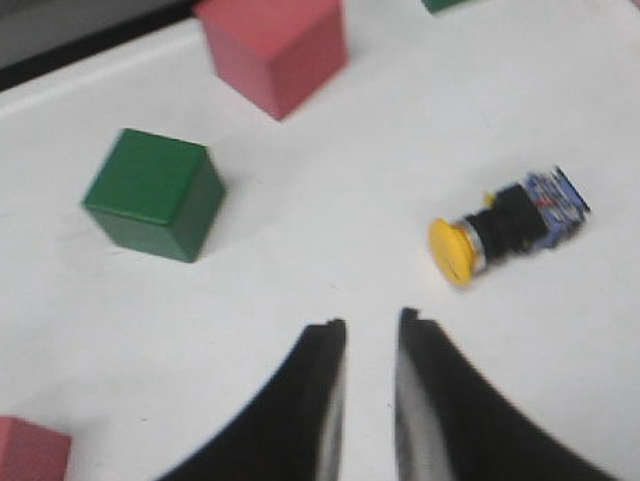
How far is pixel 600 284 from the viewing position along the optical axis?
13.48 inches

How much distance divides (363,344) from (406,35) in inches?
7.77

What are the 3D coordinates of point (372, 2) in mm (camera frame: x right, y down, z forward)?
(34, -154, 435)

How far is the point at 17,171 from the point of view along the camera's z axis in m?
0.409

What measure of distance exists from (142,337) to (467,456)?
30.9 cm

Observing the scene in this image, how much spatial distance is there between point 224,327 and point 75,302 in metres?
0.081

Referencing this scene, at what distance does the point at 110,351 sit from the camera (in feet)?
1.177

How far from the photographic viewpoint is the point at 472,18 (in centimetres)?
42.1

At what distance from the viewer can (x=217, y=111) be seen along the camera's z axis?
41.3 centimetres

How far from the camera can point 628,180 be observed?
0.363 meters

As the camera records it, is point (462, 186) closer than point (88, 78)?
Yes

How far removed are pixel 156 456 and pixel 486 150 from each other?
0.234 m

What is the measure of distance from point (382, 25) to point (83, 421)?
0.282 meters

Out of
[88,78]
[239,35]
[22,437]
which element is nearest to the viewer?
[22,437]

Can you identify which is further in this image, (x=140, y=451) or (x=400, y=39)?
(x=400, y=39)

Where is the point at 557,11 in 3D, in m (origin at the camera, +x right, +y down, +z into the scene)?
(0.148, -0.143, 0.415)

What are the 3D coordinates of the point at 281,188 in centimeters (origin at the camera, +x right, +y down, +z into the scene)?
(-2.2, -3.0, 38.8)

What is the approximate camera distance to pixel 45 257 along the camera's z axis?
384mm

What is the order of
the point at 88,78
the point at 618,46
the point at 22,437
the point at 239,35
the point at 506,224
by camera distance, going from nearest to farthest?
the point at 22,437
the point at 506,224
the point at 239,35
the point at 618,46
the point at 88,78

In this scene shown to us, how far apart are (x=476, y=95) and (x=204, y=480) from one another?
1.190 ft

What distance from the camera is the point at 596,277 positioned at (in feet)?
1.130

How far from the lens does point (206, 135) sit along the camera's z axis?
0.407 meters

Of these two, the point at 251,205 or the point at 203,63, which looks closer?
the point at 251,205
